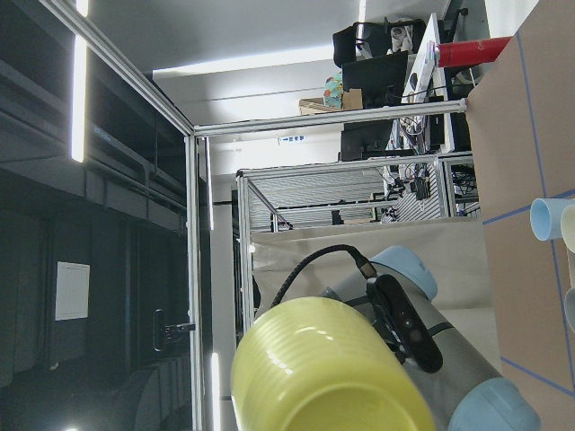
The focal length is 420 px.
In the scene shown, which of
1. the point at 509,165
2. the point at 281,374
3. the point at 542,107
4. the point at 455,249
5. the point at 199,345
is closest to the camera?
the point at 281,374

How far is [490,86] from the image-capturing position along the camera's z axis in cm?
113.0

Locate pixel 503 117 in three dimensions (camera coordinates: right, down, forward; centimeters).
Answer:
(55.0, -24.8, 106.2)

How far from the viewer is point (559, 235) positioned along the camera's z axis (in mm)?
712

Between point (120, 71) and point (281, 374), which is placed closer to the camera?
point (281, 374)

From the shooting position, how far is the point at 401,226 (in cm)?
183.9

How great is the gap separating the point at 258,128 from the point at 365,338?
122.6 centimetres

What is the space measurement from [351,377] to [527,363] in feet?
3.429

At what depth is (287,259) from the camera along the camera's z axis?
1.893 meters

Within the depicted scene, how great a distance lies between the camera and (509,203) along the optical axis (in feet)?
3.498

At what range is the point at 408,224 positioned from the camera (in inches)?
72.47

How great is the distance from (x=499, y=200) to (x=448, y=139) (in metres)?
0.851

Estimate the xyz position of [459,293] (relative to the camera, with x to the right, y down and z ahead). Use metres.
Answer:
(0.734, 0.340, 1.785)

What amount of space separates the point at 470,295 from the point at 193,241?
1199 mm

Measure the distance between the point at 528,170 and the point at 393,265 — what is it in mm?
651

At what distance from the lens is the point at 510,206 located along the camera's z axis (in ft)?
3.483

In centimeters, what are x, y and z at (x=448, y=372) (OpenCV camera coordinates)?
(14.7, 14.5, 38.1)

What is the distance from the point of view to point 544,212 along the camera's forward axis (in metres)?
0.745

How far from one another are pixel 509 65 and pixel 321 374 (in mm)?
1051

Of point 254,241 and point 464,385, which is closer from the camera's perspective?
point 464,385

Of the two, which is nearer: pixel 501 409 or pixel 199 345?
pixel 501 409

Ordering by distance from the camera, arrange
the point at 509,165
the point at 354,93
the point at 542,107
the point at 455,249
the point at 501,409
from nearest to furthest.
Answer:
the point at 501,409, the point at 542,107, the point at 509,165, the point at 455,249, the point at 354,93

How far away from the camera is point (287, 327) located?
0.252 meters
